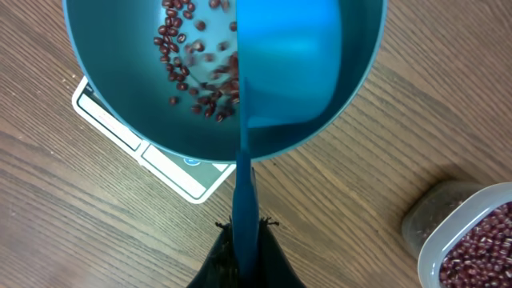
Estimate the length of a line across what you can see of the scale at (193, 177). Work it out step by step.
Actual size ~ 15.2 cm
Edge pixels: (72, 101), (218, 186)
Size in pixels = sqrt((218 - 72)**2 + (186 - 101)**2) = 169 px
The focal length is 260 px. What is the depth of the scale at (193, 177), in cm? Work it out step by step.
Depth = focal length * actual size / size in pixels = 260 * 15.2 / 169 = 23.4 cm
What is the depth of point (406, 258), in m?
0.273
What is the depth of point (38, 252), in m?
0.278
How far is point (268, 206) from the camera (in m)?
0.264
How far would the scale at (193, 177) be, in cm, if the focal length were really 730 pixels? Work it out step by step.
Depth = focal length * actual size / size in pixels = 730 * 15.2 / 169 = 65.7 cm
